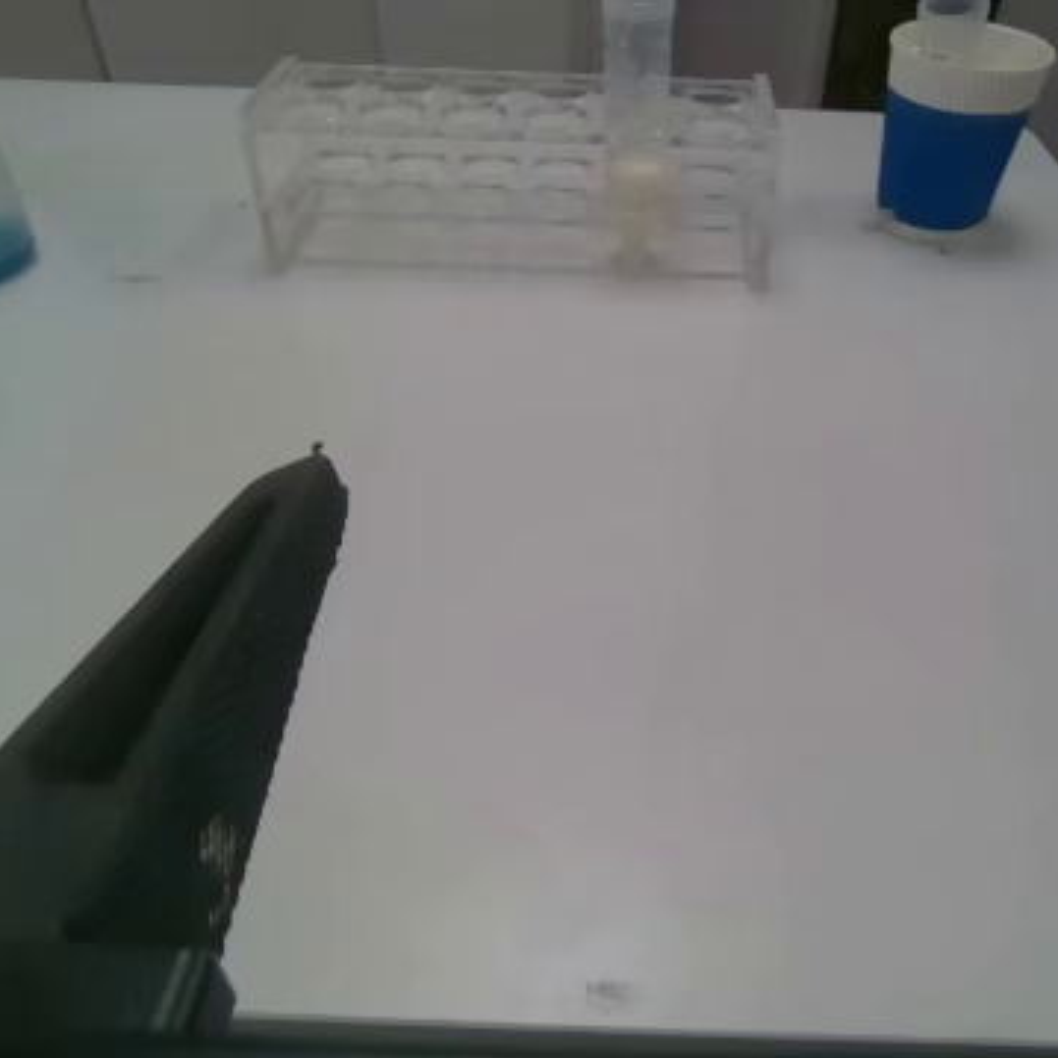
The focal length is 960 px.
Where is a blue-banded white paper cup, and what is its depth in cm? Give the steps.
Position in the image: (965, 98)
Edges: (886, 127), (1018, 138)
Size in the image = √((1018 - 886)² + (138 - 127)²) = 132 px
True size ≈ 6.3 cm
Depth = focal length × true size / size in the image = 960 × 6.3 / 132 = 45.8 cm
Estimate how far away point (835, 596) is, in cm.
31.0
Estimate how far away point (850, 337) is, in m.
0.43
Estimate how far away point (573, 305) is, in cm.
43.9
